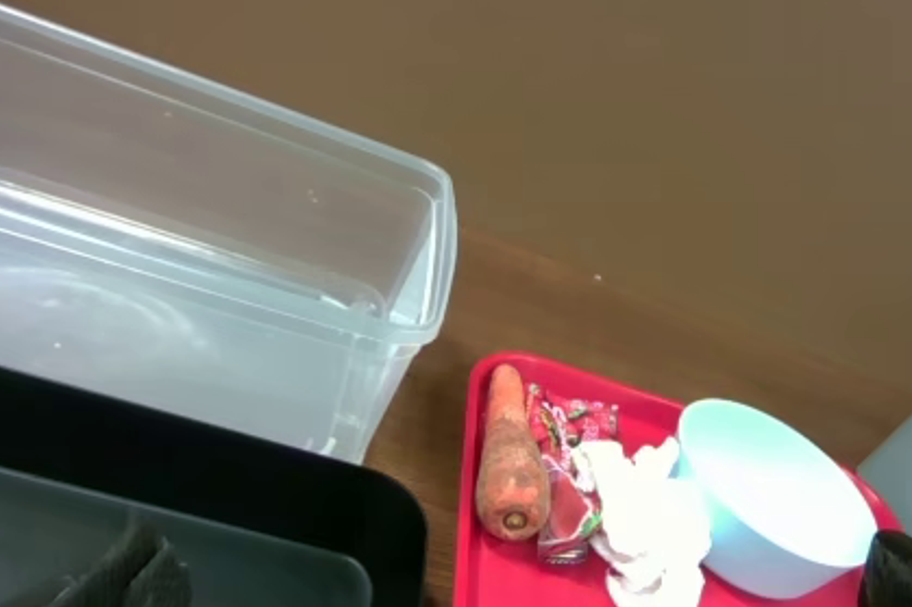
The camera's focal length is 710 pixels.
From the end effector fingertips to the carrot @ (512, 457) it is 23 cm.
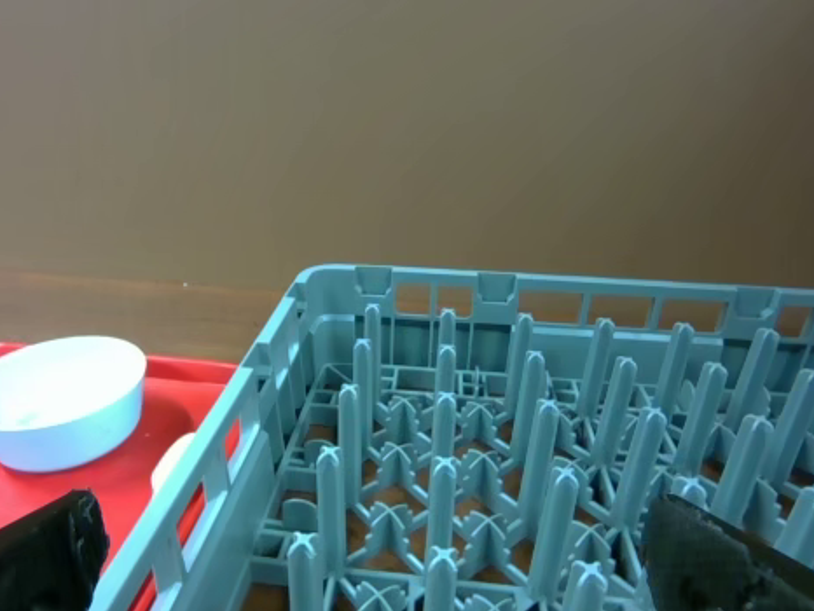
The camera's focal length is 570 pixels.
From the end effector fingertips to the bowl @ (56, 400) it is 41 cm.
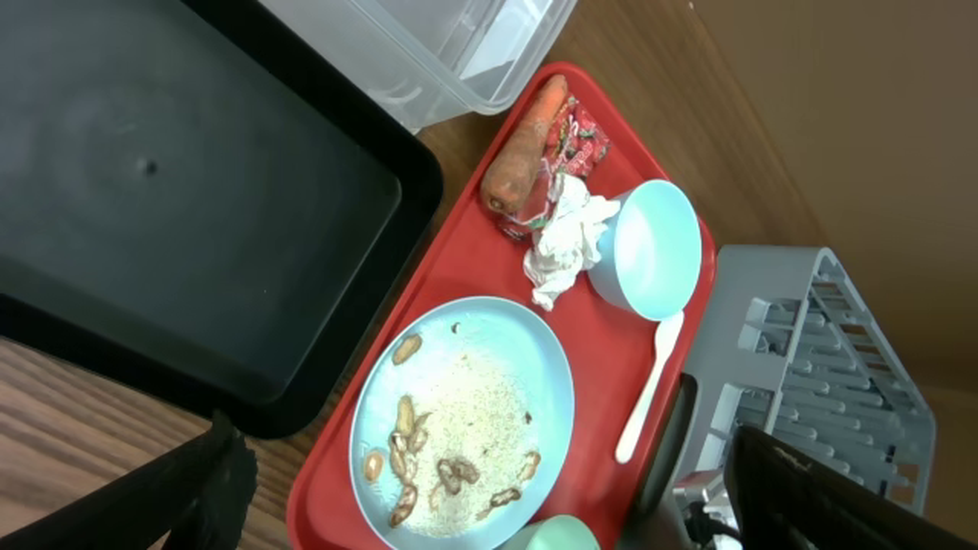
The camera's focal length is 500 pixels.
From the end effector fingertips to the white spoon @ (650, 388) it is 42 cm.
